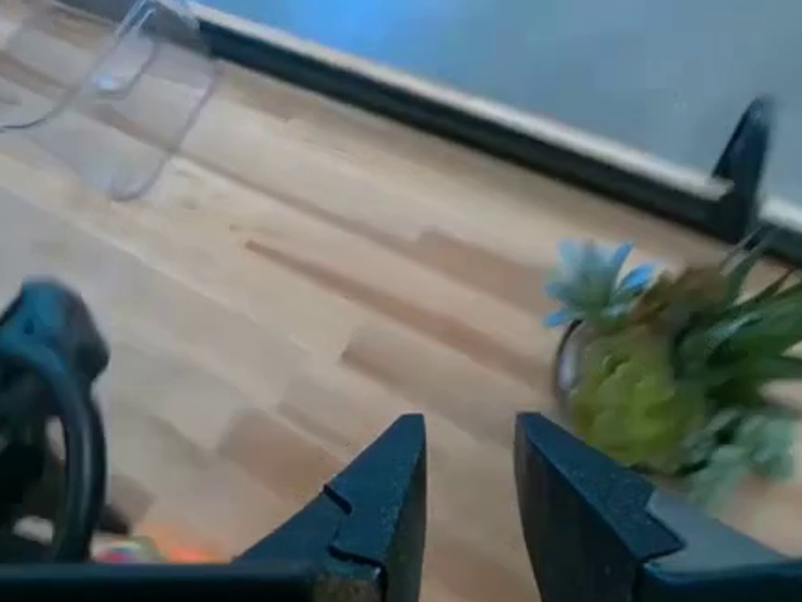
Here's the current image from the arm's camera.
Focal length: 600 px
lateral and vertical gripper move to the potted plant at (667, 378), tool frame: right 109 mm, then down 65 mm
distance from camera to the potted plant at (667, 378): 289 mm
